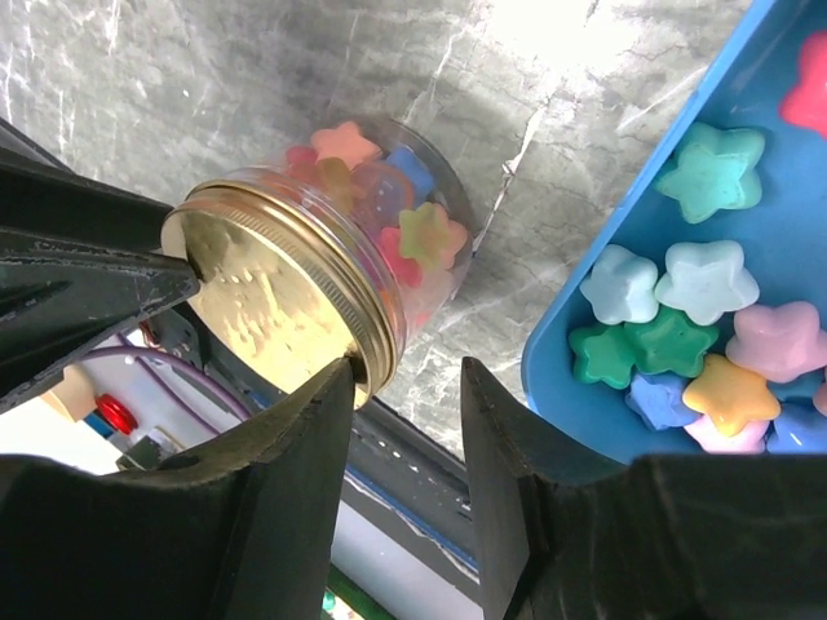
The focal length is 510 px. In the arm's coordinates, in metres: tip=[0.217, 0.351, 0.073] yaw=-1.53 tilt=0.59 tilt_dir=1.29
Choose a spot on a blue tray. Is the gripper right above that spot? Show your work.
Blue tray: pixel (782, 233)
Going straight down, the gripper lands at: (496, 270)
Gap right in the image ≈ 0.077 m
Gap up in the image ≈ 0.045 m
Image right, in the arm's axes = (cos(yaw), sin(yaw)) = (cos(-1.53), sin(-1.53)) = (0.041, -0.999)
Image up, in the arm's axes = (-sin(yaw), cos(yaw)) = (0.999, 0.041)
Move = gap right × image right + gap up × image up = 0.077 × (0.041, -0.999) + 0.045 × (0.999, 0.041) = (0.048, -0.075) m
Target = tip + move = (0.217, 0.351) + (0.048, -0.075) = (0.265, 0.276) m
Distance to move = √(0.048² + (-0.075)²) = 0.089 m
Lined up (within 0.02 m)? 0.089 ≥ 0.02, so no
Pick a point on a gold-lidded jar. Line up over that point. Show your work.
Gold-lidded jar: pixel (303, 291)
Going straight down, the gripper lands at: (496, 270)
Gap right in the image ≈ -0.024 m
Gap up in the image ≈ 0.026 m (measured in the arm's xy plane; from this camera angle, the point appears below the landing spot)
Image right, in the arm's axes = (cos(yaw), sin(yaw)) = (cos(-1.53), sin(-1.53)) = (0.041, -0.999)
Image up, in the arm's axes = (-sin(yaw), cos(yaw)) = (0.999, 0.041)
Move = gap right × image right + gap up × image up = -0.024 × (0.041, -0.999) + 0.026 × (0.999, 0.041) = (0.025, 0.025) m
Target = tip + move = (0.217, 0.351) + (0.025, 0.025) = (0.242, 0.376) m
Distance to move = √(0.025² + 0.025²) = 0.035 m
Lined up to begin with (within 0.02 m)? 0.035 ≥ 0.02, so no
